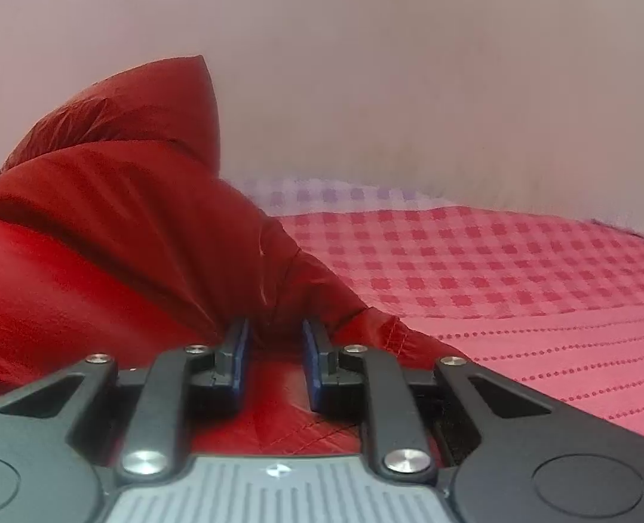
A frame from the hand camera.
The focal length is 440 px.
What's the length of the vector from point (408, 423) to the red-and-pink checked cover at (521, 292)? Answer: Between point (408, 423) and the red-and-pink checked cover at (521, 292), the distance is 11.6in.
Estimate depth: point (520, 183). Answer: Along the camera's viewing axis, point (520, 183) is 17.6in out.
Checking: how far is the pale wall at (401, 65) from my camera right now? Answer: The pale wall at (401, 65) is at a depth of 16.1in.
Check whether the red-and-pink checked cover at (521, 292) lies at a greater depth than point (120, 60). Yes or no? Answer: No
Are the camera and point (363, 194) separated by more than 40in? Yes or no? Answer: No
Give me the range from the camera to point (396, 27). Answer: Point (396, 27) appears at a camera distance of 15.5in.
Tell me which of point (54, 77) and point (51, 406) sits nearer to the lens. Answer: Of point (54, 77) and point (51, 406), the lower depth value goes to point (51, 406).
